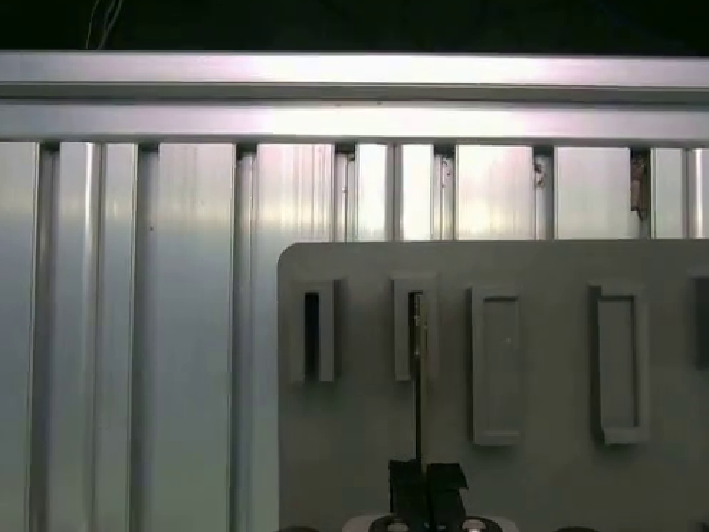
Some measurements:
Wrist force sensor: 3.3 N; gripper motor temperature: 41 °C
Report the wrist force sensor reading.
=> 3.3 N
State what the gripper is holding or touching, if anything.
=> The gripper appears to be holding a thin, narrow strip seen edge-on.
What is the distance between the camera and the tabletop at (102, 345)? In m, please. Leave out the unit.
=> 0.233
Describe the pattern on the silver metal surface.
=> It has long parallel grooves running away from the camera.
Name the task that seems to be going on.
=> Inserting a thin piece into a slot, or removing it
